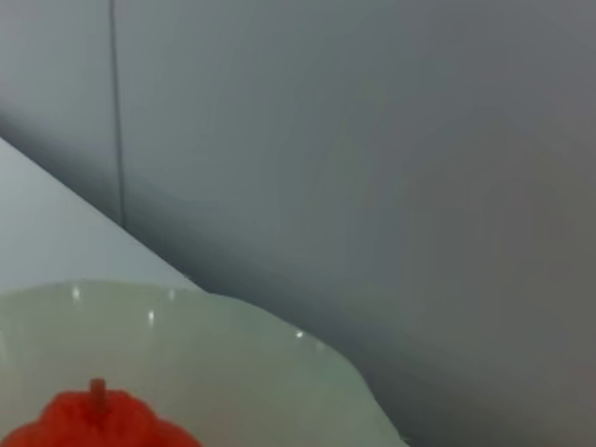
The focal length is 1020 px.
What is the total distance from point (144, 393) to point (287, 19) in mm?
164

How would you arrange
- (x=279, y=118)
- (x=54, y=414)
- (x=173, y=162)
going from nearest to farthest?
(x=54, y=414), (x=279, y=118), (x=173, y=162)

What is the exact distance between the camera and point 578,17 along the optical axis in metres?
0.328

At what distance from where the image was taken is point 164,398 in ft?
1.337

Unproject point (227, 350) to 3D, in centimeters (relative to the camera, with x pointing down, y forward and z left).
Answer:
(5.0, 40.5, 2.8)

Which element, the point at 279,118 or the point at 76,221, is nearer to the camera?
the point at 279,118

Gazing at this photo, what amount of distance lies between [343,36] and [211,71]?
9.0 cm

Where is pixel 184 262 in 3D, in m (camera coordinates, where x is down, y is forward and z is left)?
(0.021, 0.553, 0.061)

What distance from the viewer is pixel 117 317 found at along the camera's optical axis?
16.27 inches

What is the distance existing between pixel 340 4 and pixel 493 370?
6.28 inches

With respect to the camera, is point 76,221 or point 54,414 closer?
point 54,414

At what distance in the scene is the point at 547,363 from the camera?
0.393m

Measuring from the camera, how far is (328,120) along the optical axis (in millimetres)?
429

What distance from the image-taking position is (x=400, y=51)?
386mm

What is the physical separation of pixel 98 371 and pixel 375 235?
127 millimetres

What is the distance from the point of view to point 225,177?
49.8 cm

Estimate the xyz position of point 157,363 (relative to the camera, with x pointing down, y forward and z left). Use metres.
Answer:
(0.056, 0.410, 0.056)

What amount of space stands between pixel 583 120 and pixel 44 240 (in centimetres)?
30.2

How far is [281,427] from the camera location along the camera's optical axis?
0.389 m

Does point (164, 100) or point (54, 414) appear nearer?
point (54, 414)

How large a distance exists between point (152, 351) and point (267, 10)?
0.150 m

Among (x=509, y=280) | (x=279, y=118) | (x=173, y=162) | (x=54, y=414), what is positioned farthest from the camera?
(x=173, y=162)

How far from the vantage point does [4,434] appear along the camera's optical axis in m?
0.396
